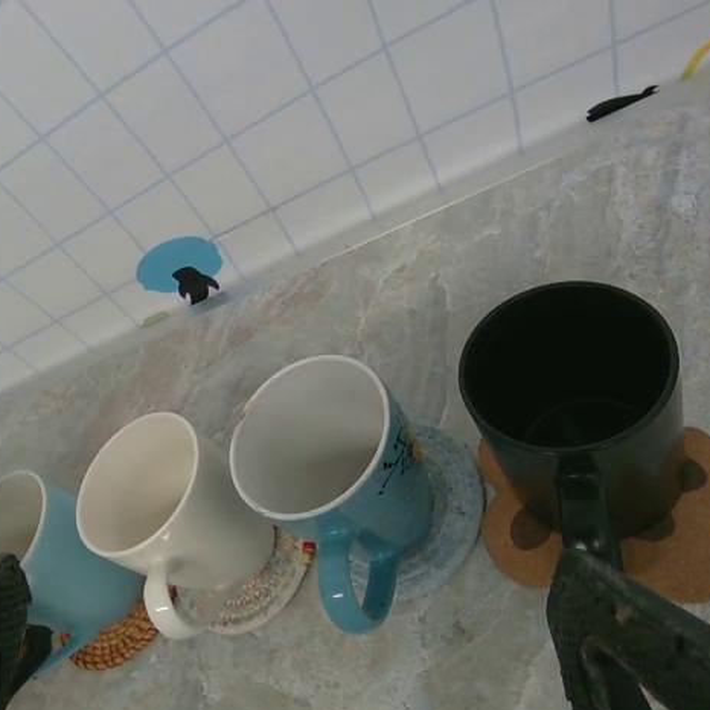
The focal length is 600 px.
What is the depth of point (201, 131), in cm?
47.2
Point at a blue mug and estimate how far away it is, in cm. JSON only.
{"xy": [325, 460], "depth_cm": 33.4}
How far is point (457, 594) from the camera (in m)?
0.30
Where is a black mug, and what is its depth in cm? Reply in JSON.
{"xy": [569, 372], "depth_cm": 29.2}
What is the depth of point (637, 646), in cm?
7.2
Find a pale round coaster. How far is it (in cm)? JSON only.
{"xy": [430, 564], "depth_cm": 31.4}
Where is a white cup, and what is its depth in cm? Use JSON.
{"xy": [203, 534], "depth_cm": 30.1}
